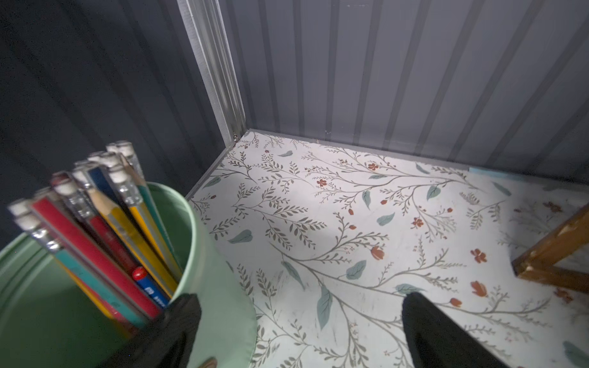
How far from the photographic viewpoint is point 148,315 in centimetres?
12.9

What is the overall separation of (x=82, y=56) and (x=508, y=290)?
1.667 feet

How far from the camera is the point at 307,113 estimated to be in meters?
0.424

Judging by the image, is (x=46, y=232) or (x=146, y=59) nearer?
(x=46, y=232)

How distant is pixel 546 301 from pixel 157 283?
0.356m

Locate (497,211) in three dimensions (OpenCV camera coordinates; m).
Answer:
(0.275, 0.035, 0.289)

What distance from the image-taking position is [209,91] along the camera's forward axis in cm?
41.4

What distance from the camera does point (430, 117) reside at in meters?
0.350

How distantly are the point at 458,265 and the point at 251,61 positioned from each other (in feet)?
1.400

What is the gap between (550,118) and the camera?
0.965 ft

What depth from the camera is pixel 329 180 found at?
34.5 centimetres

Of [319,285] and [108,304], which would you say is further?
[319,285]

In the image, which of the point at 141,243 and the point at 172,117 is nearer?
the point at 141,243

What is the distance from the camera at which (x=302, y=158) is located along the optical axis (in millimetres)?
383

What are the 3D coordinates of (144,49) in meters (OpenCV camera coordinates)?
(-0.200, -0.169, 0.290)

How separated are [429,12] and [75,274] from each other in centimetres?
40.5

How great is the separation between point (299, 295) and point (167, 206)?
0.164 metres

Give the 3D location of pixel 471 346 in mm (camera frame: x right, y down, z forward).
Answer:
(53, 45, 64)

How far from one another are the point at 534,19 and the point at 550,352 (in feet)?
1.068

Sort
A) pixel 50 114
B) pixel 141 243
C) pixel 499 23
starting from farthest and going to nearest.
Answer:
pixel 499 23 > pixel 50 114 > pixel 141 243

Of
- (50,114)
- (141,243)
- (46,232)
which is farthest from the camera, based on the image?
(50,114)

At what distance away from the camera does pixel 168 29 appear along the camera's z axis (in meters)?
0.316

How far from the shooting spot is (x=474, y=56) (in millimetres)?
281
